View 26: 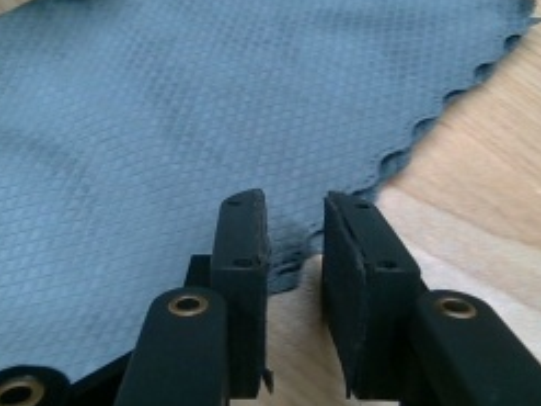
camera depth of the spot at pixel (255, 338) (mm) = 72
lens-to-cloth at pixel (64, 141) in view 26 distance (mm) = 127
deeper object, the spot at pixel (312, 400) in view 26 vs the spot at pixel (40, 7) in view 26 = spot at pixel (40, 7) in view 26
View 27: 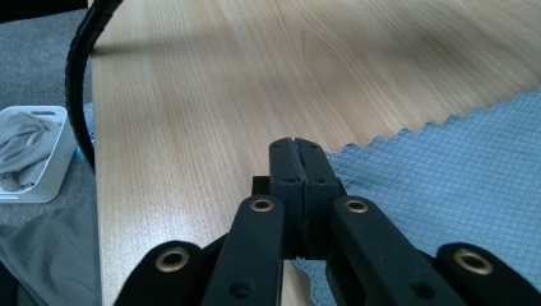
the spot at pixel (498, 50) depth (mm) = 186
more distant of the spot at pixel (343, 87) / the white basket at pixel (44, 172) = white basket at pixel (44, 172)
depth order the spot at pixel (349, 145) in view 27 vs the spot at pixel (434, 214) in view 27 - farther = spot at pixel (349, 145) in view 27
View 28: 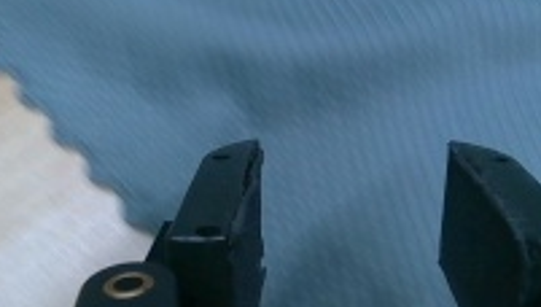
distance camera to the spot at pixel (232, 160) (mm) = 95
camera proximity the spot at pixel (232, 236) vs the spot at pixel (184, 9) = spot at pixel (232, 236)
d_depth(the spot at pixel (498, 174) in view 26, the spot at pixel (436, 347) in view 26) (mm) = 63
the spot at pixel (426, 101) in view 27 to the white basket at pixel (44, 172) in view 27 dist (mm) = 853
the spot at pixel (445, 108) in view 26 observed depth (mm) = 135
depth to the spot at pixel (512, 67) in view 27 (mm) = 177
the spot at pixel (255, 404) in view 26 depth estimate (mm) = 98
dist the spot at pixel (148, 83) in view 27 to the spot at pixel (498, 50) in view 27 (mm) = 229
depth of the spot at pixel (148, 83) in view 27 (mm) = 165
